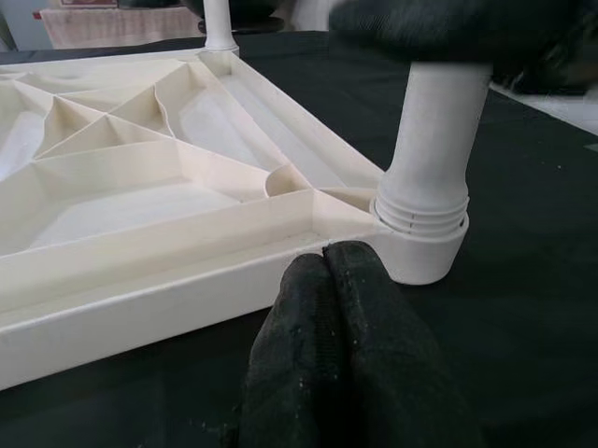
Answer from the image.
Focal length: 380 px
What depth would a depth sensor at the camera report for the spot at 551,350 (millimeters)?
179 mm
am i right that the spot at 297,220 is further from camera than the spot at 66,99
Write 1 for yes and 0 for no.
0
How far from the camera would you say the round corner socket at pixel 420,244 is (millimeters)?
193 mm
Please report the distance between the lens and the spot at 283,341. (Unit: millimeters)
62 mm
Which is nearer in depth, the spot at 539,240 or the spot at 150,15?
the spot at 539,240
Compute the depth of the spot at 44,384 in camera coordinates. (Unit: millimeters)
170 mm
